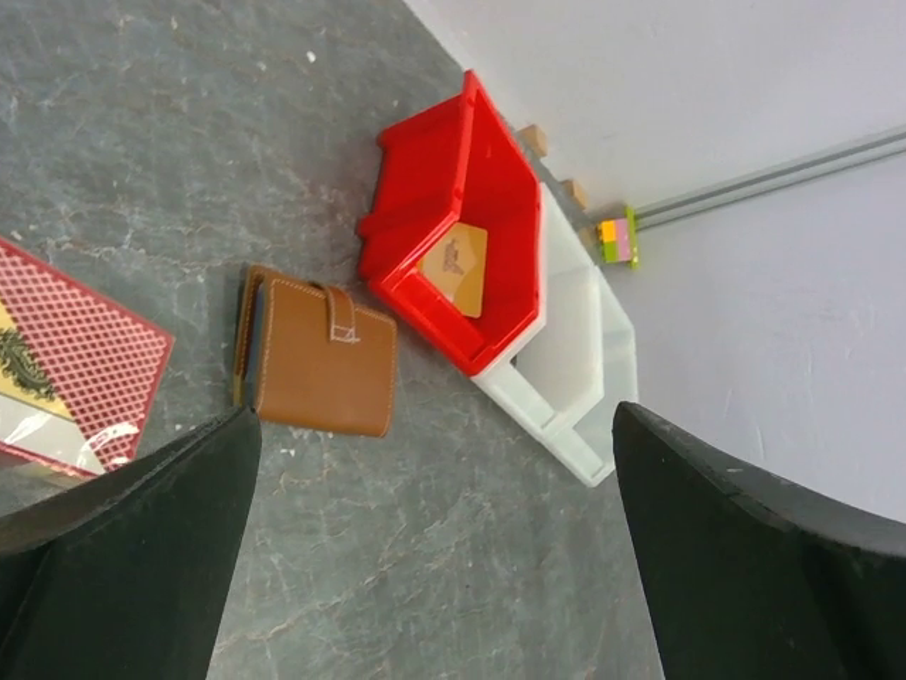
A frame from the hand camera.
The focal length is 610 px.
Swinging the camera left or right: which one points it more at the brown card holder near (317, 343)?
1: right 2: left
2
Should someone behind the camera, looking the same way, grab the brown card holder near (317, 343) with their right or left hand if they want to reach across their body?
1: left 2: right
2
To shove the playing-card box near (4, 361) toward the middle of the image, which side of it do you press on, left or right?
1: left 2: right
1
